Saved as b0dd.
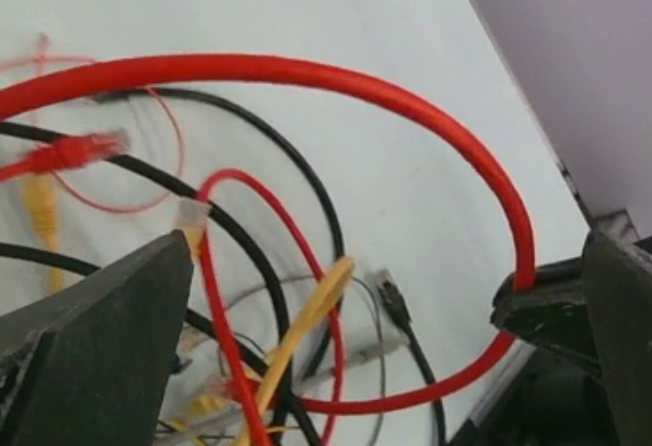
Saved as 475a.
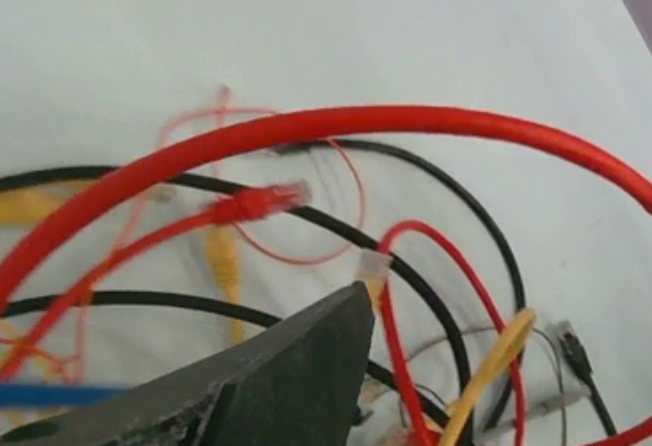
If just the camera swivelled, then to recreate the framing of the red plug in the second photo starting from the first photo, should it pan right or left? left
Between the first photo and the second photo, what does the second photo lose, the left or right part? right
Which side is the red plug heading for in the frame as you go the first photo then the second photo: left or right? right
